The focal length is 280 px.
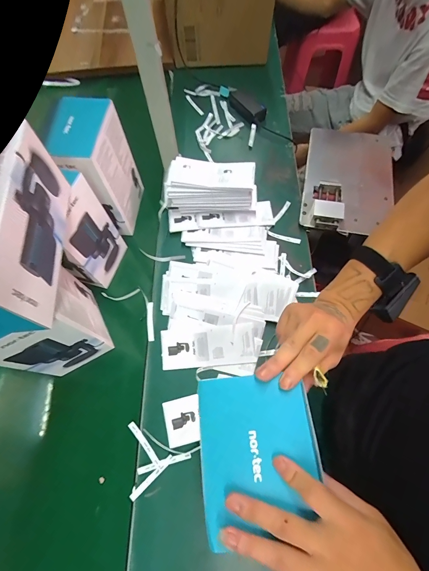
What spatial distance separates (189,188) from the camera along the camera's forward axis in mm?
624

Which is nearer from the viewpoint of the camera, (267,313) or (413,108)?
(267,313)

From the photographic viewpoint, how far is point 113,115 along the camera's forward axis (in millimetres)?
518

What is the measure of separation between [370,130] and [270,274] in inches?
32.24

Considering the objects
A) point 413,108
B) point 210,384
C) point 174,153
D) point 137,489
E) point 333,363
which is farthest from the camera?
point 413,108

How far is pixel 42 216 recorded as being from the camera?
347 mm

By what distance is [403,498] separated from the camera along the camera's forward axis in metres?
0.254

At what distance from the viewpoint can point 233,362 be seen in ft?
1.761

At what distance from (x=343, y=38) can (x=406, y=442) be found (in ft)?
6.047

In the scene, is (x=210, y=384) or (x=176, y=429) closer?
(x=210, y=384)

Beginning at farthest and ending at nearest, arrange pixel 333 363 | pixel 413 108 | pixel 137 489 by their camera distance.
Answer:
pixel 413 108 > pixel 137 489 > pixel 333 363

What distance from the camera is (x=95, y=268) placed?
55.5 centimetres

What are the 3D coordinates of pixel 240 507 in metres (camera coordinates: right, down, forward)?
(0.023, 0.198, 0.249)

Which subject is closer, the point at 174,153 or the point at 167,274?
the point at 167,274

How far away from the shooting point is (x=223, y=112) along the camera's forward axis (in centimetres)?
81.6

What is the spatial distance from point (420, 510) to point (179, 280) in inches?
18.11

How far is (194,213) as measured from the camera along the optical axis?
67.4cm

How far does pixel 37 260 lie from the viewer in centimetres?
33.1

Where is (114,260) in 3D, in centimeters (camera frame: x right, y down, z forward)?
(-22.1, -5.4, 62.1)

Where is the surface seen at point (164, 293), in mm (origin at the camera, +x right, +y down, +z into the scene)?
(-105, 16, 585)

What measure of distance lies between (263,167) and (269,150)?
2.96 inches

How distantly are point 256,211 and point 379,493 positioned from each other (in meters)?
0.553

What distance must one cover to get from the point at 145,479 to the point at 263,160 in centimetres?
76.3
